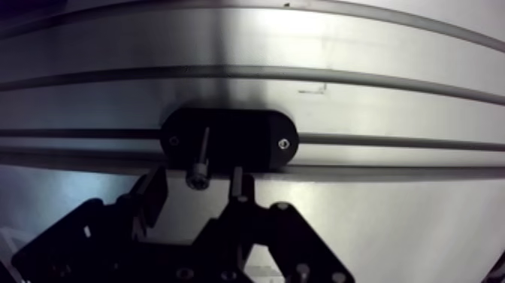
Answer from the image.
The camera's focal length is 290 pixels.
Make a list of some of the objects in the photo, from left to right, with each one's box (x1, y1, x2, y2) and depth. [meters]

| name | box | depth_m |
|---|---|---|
| metal bolt | [168, 136, 180, 146] | 0.211 |
| metal bolt | [186, 127, 210, 190] | 0.176 |
| metal bolt | [278, 138, 290, 150] | 0.211 |

